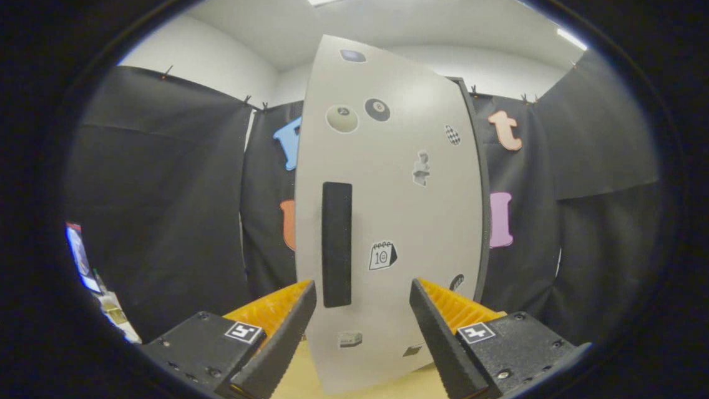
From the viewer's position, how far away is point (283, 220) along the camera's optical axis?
0.987m

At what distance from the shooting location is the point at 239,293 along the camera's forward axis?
2.959 feet

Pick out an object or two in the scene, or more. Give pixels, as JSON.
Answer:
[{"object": "dark vertical handle", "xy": [336, 244]}]

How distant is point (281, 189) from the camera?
103.0 centimetres

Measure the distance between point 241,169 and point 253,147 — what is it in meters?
0.173

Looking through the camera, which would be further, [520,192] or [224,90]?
[224,90]

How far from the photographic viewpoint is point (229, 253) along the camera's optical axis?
0.914 metres

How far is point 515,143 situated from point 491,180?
30.1 centimetres

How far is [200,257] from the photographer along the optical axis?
2.529 ft

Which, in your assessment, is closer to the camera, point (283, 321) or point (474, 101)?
point (283, 321)

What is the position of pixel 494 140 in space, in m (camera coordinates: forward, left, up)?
(0.832, -0.717, 0.362)

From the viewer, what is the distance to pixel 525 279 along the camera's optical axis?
699mm

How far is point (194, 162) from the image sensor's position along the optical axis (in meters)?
0.801

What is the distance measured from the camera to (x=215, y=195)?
0.902m

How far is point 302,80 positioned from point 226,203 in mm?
1666

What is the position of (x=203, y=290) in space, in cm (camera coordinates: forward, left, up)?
(73.1, 78.1, -51.7)

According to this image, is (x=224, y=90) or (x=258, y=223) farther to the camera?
(x=224, y=90)

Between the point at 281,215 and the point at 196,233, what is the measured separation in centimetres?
47.2
